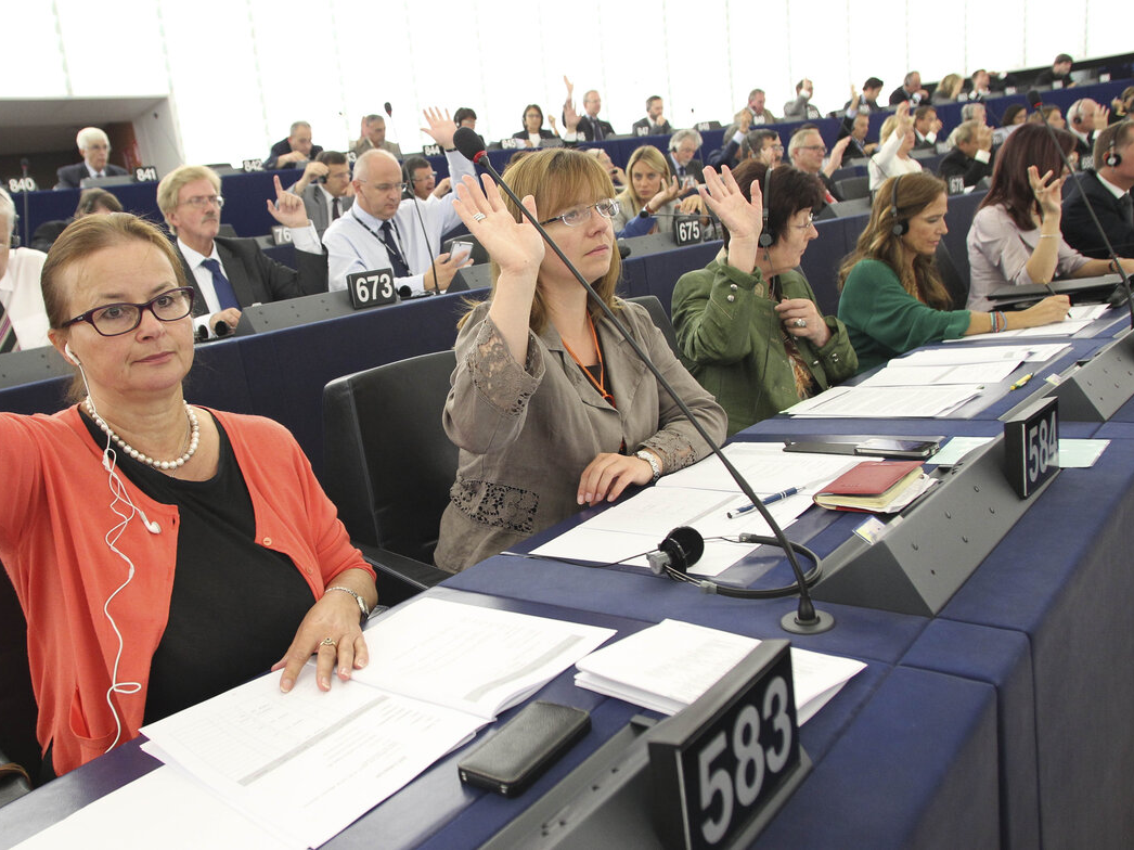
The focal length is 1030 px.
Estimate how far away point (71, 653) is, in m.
1.004
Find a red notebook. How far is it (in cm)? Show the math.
Pixel: (871, 485)
Edges: (816, 503), (922, 468)
Size in the image = √((922 - 816)² + (503 - 468)²) = 112 px
Real size ≈ 11.9 cm
Distance from the camera = focal length × real size / size in the image = 1030 × 11.9 / 112 = 109.4 cm
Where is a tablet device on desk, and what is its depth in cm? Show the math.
Pixel: (868, 447)
Edges: (782, 447), (938, 447)
Size in the image = 938 - 782 = 156 px
Real size ≈ 19.2 cm
Distance from the camera = focal length × real size / size in the image = 1030 × 19.2 / 156 = 126.8 cm
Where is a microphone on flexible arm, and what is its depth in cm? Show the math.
Pixel: (802, 589)
Edges: (468, 128), (823, 629)
Size in the image = √((823 - 468)² + (629 - 128)²) = 614 px
Real size ≈ 52.2 cm
Distance from the camera = focal length × real size / size in the image = 1030 × 52.2 / 614 = 87.6 cm
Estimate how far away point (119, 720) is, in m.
0.998
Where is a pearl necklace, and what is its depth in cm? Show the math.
Pixel: (141, 454)
Edges: (94, 424), (197, 449)
Size in the image = √((197 - 94)² + (449 - 424)²) = 106 px
Real size ≈ 11.2 cm
Distance from the camera = focal length × real size / size in the image = 1030 × 11.2 / 106 = 108.8 cm
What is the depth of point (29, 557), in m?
1.026
